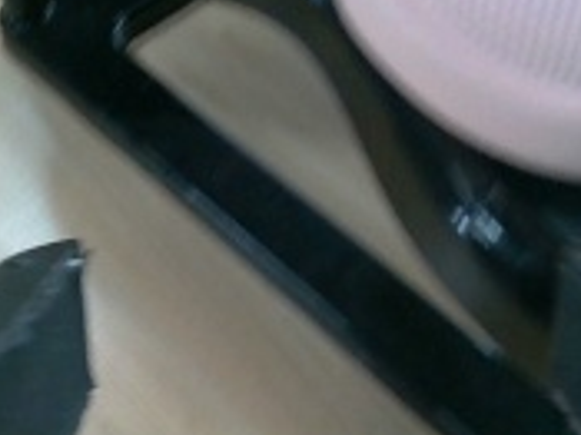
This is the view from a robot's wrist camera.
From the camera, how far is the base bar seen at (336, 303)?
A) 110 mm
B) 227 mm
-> B
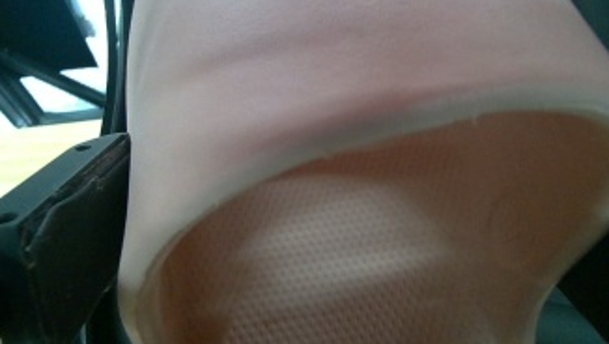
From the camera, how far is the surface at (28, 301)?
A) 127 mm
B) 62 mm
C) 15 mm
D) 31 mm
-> B
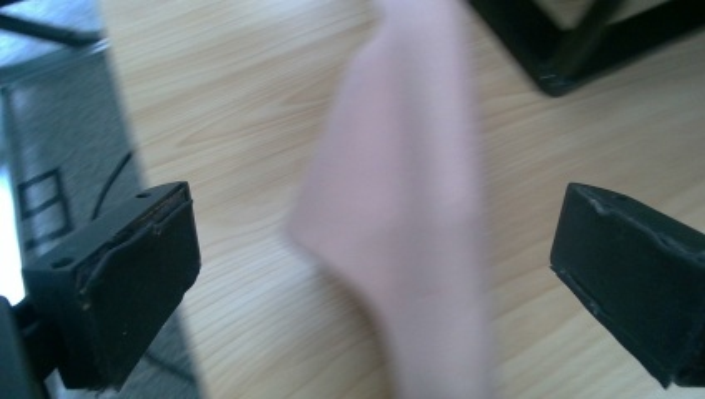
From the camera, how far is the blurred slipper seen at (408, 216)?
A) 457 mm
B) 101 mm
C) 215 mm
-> C
